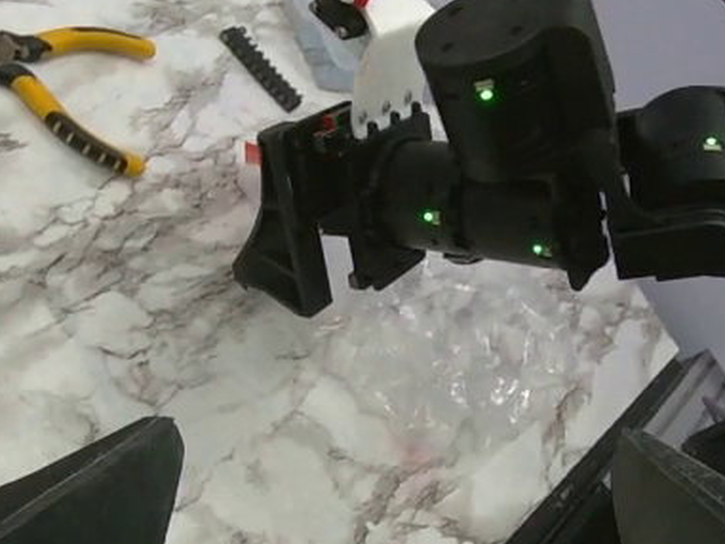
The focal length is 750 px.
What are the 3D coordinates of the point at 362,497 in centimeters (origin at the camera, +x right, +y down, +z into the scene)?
(0.0, 14.5, 46.9)

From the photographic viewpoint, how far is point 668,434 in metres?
0.71

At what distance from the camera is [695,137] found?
306 mm

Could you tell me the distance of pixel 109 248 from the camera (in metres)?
0.46

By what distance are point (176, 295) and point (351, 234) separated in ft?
0.43

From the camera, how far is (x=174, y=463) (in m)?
0.15

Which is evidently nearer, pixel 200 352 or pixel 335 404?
pixel 200 352

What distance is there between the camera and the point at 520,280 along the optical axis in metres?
0.69

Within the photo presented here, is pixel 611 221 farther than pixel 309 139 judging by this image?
No

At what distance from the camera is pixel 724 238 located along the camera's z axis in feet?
0.97

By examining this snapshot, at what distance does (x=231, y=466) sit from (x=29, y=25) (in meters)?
0.31

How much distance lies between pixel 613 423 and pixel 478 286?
0.603 feet

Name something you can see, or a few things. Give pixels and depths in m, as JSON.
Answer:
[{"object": "crinkled bag", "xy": [453, 364], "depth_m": 0.580}]

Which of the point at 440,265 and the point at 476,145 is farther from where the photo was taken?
the point at 440,265

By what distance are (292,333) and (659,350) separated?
462mm

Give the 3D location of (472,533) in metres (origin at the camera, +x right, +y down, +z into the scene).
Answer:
(0.078, 0.184, 0.504)

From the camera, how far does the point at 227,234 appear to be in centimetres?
51.3

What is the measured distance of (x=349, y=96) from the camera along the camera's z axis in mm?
667
